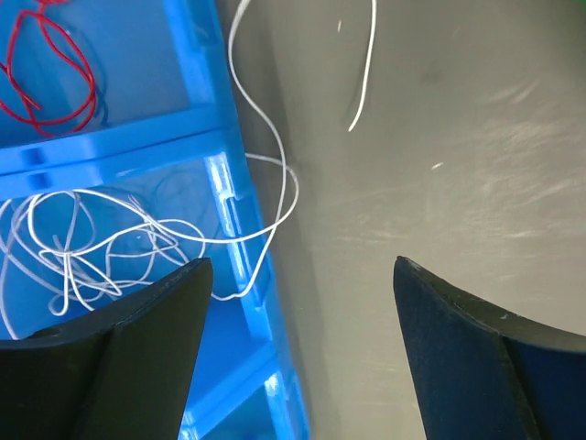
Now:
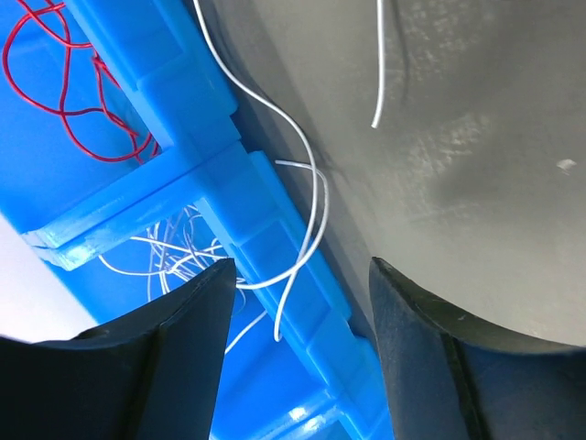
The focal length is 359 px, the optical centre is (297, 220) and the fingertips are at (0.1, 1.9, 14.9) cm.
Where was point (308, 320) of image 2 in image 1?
[261, 282]
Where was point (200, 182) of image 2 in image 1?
[221, 140]
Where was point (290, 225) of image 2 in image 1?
[257, 200]
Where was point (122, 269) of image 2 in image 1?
out of view
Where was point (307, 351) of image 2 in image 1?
[262, 309]
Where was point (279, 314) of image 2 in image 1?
[256, 271]
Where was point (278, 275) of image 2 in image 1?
[254, 233]
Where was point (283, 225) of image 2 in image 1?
[254, 198]
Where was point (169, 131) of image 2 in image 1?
[212, 92]
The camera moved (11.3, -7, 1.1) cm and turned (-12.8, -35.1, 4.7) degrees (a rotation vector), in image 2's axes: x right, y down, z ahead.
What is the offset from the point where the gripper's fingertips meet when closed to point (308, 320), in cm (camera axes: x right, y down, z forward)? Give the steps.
In image 1: (261, 282)
Lens distortion: small
Corrected for the turn = (261, 282) rotated by (12.8, 35.1, -4.7) degrees = (501, 194)
Parallax in x = 501 - 308 = 193 px
Pixels from centre = 501 - 297 = 204 px
Depth = (focal length · move right - pixels from centre · move ahead) / parallax = (359 · 11.3 - 204 · 1.1) / 193 = (4056.7 - 224.4) / 193 = 3832.3 / 193 = 19.9 cm
Right of the camera = (x - centre x) · depth / focal length = (308 - 297) · 19.9 / 359 = 0.6 cm
Down from the camera = (y - centre y) · depth / focal length = (320 - 220) · 19.9 / 359 = 5.5 cm
From the fingertips = (right, down, depth) - fingertips = (0.6, 5.5, 19.9) - (0.1, 1.9, 14.9) = (0.5, 3.6, 5.0) cm
Would the fingertips close on that exact spot? no
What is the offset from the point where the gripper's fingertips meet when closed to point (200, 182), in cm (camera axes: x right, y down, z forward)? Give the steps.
In image 1: (221, 140)
Lens distortion: small
Corrected for the turn = (221, 140) rotated by (12.8, 35.1, -4.7) degrees = (443, 37)
Parallax in x = 443 - 200 = 243 px
Pixels from centre = 443 - 297 = 146 px
Depth = (focal length · move right - pixels from centre · move ahead) / parallax = (359 · 11.3 - 146 · 1.1) / 243 = (4056.7 - 160.6) / 243 = 3896.1 / 243 = 16.0 cm
Right of the camera = (x - centre x) · depth / focal length = (200 - 297) · 16.0 / 359 = -4.3 cm
Down from the camera = (y - centre y) · depth / focal length = (182 - 220) · 16.0 / 359 = -1.7 cm
From the fingertips = (right, down, depth) - fingertips = (-4.3, -1.7, 16.0) - (0.1, 1.9, 14.9) = (-4.4, -3.6, 1.1) cm
Would the fingertips close on that exact spot? no
